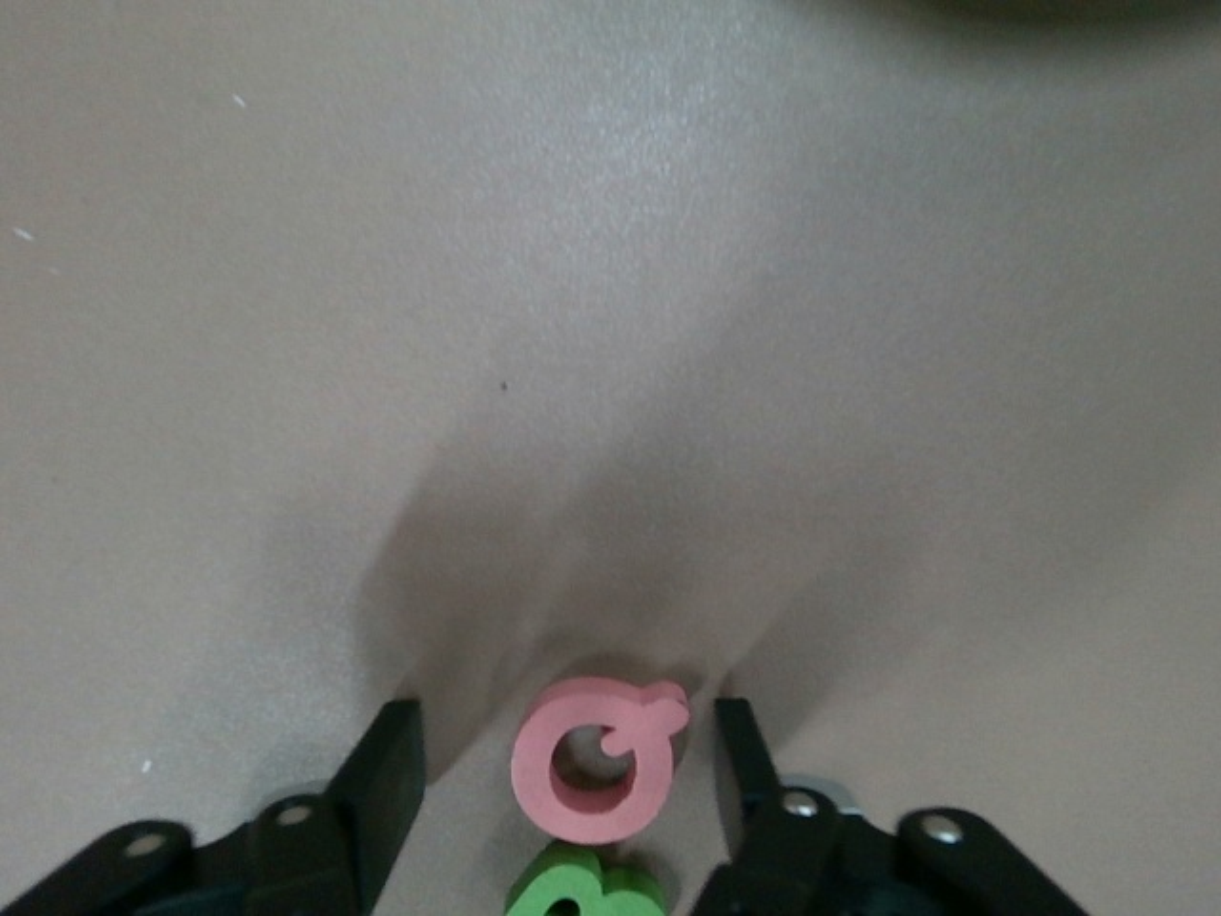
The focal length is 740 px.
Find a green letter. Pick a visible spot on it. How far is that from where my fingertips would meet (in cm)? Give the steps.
Where the fingertips would meet: pixel (566, 729), depth ≈ 16.4 cm
Green letter: pixel (582, 888), depth ≈ 14.9 cm
Forward = object depth - fingertip depth = 14.9 - 16.4 = -1.5 cm
Right of the fingertips ≈ 0.4 cm
Down from the fingertips ≈ 2.7 cm
Straight-line distance = sqrt(forward^2 + right^2 + down^2) = sqrt((-1.5)^2 + 0.4^2 + 2.7^2) = 3.1 cm
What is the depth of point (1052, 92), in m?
0.14
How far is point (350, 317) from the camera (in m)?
0.14
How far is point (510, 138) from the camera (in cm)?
14.1
